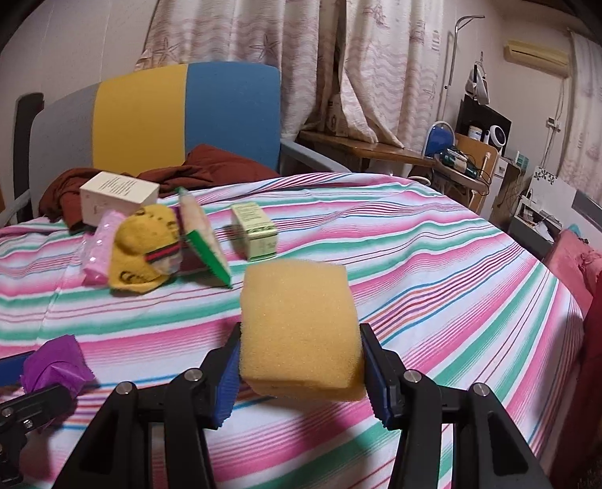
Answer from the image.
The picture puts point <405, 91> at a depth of 1.16 m.
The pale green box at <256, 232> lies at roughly 0.22 m from the camera.
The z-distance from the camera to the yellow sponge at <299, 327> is 0.10 m.
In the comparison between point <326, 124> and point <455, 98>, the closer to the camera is point <326, 124>.
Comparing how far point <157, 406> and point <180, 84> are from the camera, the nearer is point <157, 406>.
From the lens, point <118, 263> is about 0.16 m away.
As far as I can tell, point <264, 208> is 0.34 m from the camera.
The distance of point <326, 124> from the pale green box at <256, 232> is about 1.13 m.
